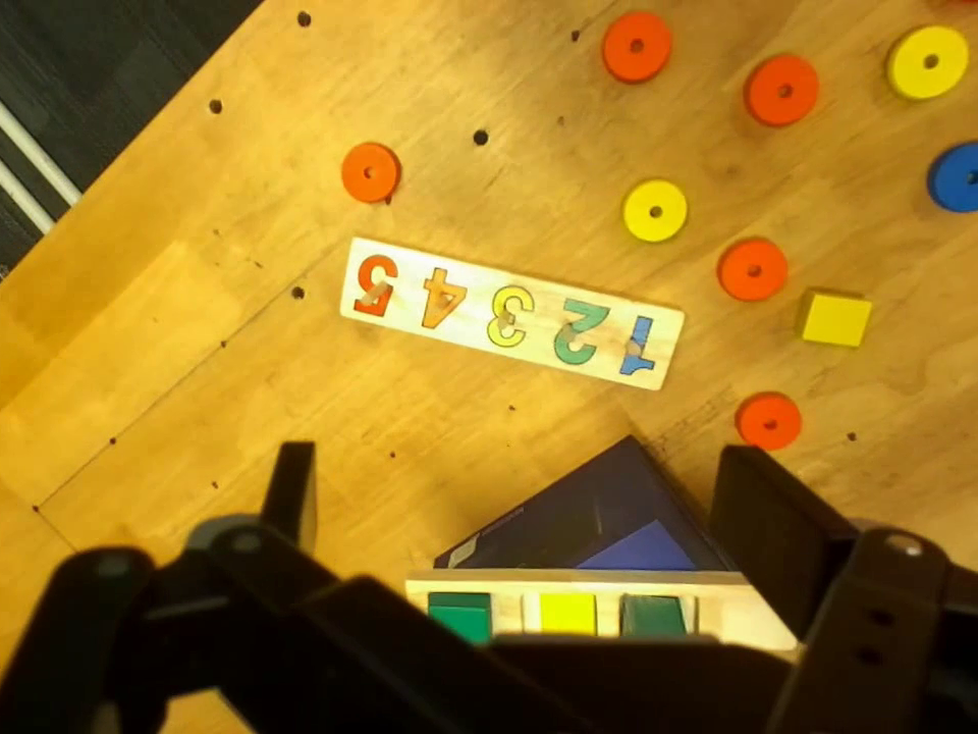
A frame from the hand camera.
From the camera, how far is the orange disc @ (x=780, y=93) in mm? Tell me briefly.
Somewhere near 425 millimetres.
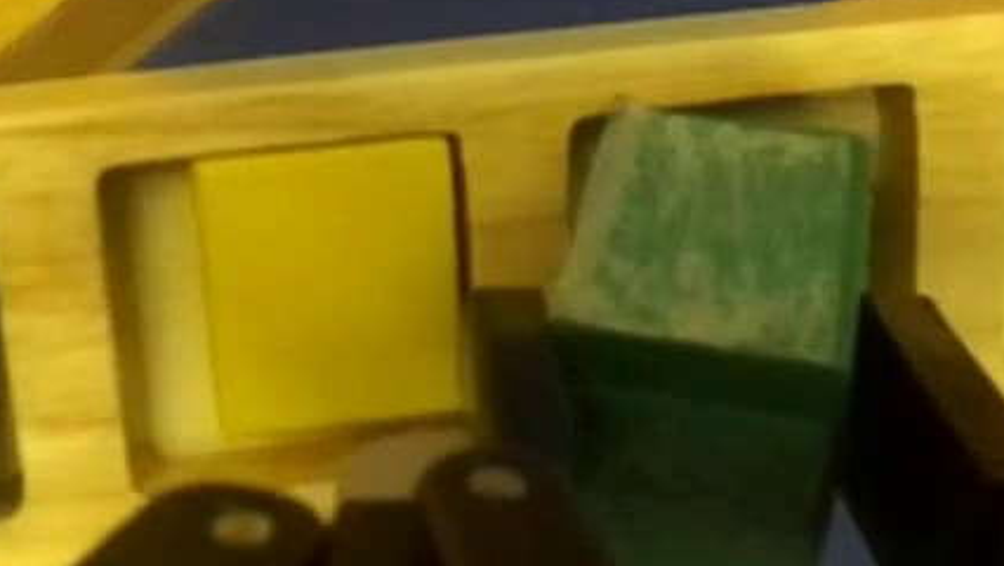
From the camera, how far is the yellow block @ (x=331, y=239) in mm? Tell me briefly.
Somewhere near 175 millimetres.
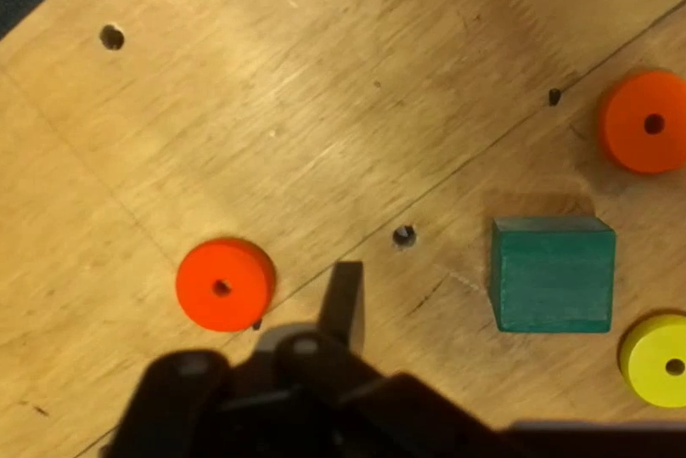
From the camera, how far is the green cube @ (x=551, y=270) in mm? Tell me briefly.
Somewhere near 216 millimetres.
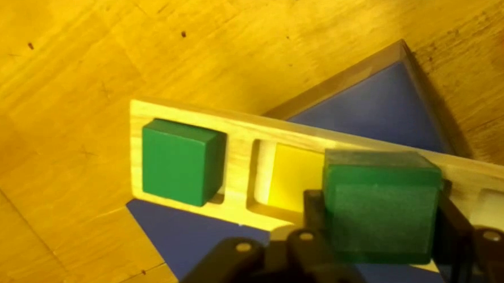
From the camera, how far is the green cube @ (x=182, y=150) in mm? Tell me briefly.
Somewhere near 186 millimetres.
